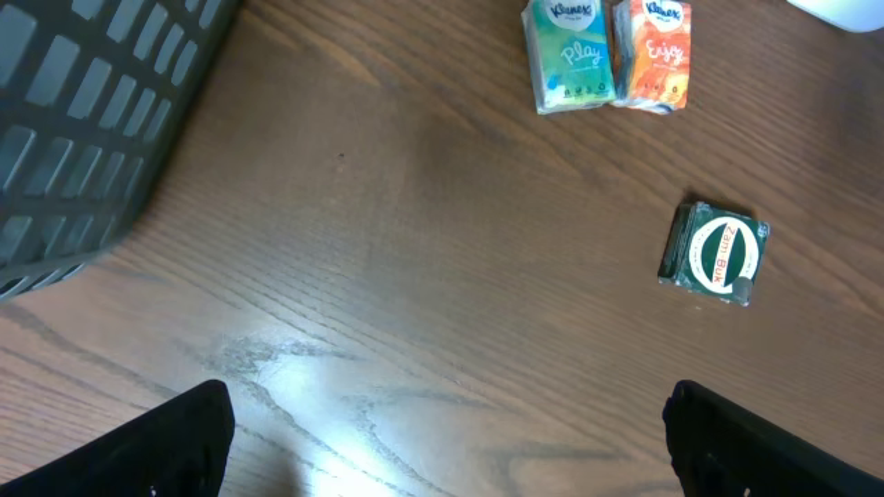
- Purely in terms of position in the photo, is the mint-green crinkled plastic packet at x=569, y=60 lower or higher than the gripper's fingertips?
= higher
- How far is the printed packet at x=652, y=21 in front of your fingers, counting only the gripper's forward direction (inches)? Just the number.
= 10.6
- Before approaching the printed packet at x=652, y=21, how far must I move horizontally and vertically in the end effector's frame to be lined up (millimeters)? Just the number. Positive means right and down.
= [+141, -79]
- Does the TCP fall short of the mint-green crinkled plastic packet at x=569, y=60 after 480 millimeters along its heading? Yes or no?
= no
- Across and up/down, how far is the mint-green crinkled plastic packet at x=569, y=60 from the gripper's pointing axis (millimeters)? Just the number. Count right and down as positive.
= [+83, -55]
